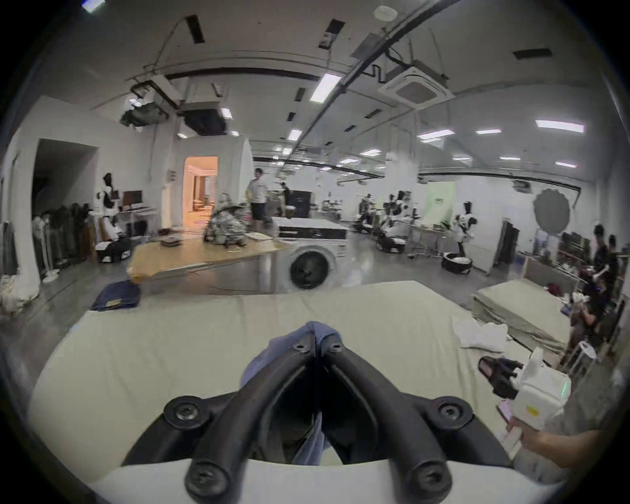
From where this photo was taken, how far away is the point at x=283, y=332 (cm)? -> 65.7 centimetres.
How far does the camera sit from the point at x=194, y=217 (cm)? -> 563.6 centimetres.
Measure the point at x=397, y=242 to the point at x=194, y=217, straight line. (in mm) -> 6461 millimetres.
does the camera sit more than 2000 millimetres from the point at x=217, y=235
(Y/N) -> N.
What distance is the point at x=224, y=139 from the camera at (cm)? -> 489.3 centimetres.
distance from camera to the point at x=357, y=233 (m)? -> 6.708 metres.
